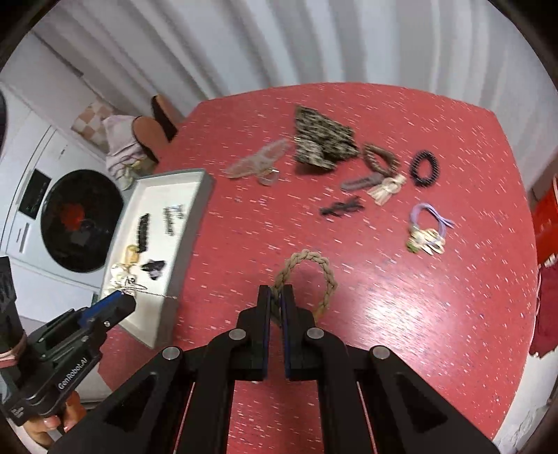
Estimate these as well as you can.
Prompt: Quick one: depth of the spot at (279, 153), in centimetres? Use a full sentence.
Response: The camera sees the spot at (279, 153) at a depth of 31 centimetres.

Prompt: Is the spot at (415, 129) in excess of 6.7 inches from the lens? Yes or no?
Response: Yes.

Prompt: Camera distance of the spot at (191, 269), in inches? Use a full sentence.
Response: The camera sees the spot at (191, 269) at a depth of 12 inches.

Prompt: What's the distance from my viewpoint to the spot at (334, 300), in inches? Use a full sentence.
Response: The spot at (334, 300) appears at a camera distance of 9 inches.

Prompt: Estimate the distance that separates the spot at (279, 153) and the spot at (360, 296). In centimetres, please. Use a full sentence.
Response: From the spot at (279, 153) to the spot at (360, 296) it is 23 centimetres.

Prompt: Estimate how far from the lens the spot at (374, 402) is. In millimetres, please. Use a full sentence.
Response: The depth of the spot at (374, 402) is 47 millimetres.

